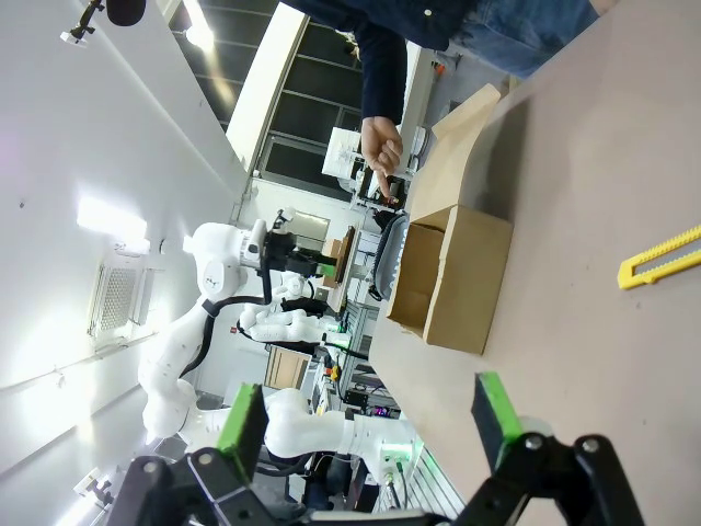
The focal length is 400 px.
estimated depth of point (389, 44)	67.3 centimetres
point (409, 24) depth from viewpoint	59.0 centimetres
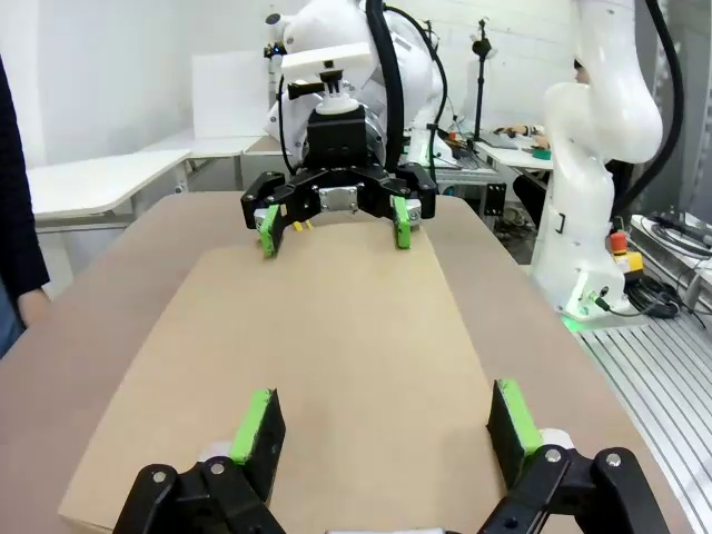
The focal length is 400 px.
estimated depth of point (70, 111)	146.2 centimetres
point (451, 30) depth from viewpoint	266.1 centimetres
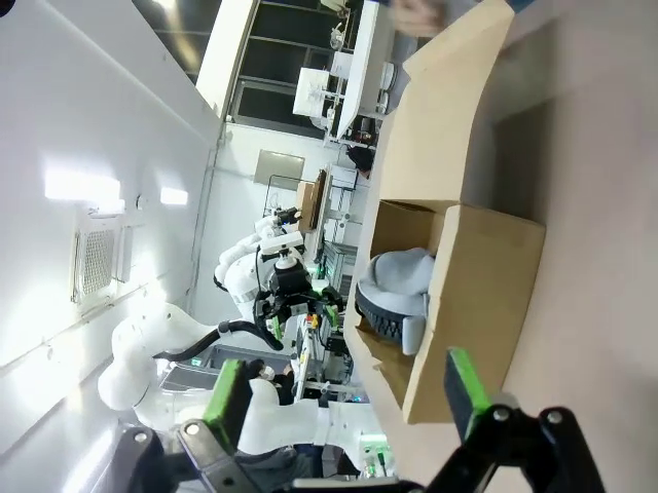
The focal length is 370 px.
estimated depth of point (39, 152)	170.6 centimetres
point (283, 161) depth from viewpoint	575.2 centimetres
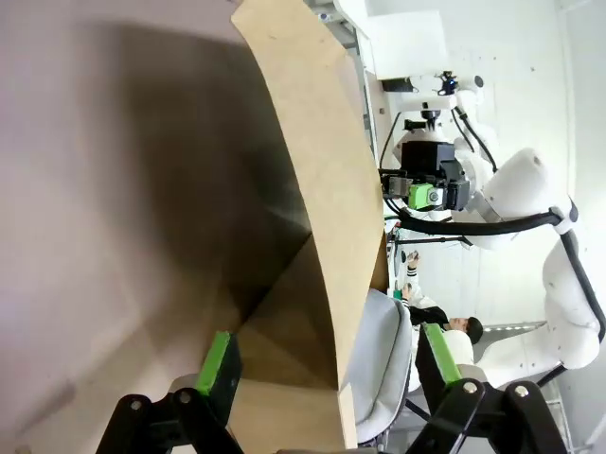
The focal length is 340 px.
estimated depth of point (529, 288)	318.5 centimetres
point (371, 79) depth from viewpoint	169.1 centimetres
